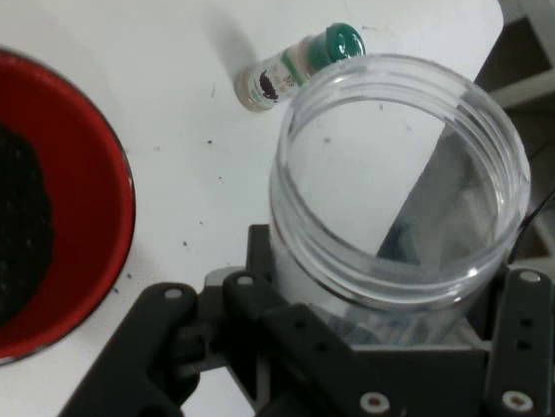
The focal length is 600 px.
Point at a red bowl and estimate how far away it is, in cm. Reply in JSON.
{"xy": [111, 245], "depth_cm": 32.0}
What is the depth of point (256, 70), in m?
0.453
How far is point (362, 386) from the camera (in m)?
0.098
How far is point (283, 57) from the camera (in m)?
0.431
